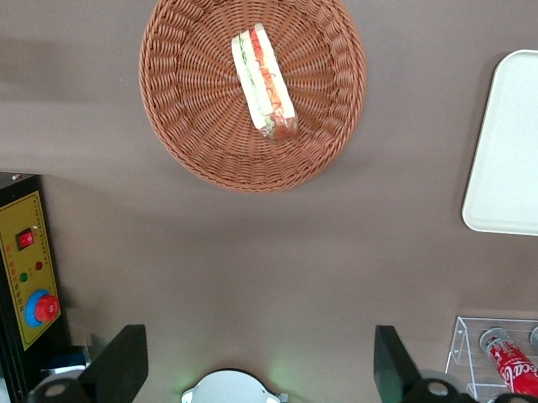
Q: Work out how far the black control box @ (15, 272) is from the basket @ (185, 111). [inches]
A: 13.4 in
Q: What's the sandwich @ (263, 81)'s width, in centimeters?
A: 4.9 cm
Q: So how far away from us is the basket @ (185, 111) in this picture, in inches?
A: 22.0 in
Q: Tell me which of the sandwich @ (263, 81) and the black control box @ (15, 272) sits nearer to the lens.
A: the sandwich
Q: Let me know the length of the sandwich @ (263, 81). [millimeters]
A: 144 mm
